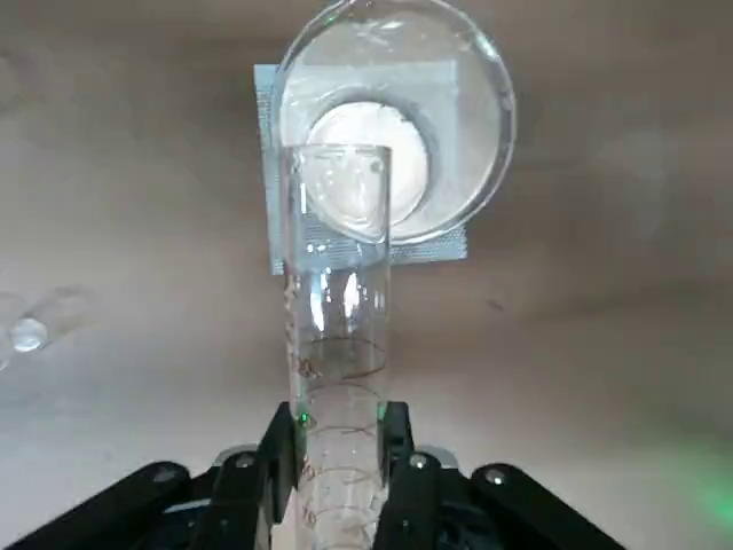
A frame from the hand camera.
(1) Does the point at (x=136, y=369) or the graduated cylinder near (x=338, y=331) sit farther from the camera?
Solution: The point at (x=136, y=369).
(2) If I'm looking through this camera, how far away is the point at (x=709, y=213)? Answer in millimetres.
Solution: 441 mm.
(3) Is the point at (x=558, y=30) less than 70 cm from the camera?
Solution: Yes.
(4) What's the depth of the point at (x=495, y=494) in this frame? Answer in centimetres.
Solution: 10 cm.
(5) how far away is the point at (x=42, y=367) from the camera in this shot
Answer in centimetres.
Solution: 40 cm.
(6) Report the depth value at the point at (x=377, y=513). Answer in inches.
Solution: 5 in.
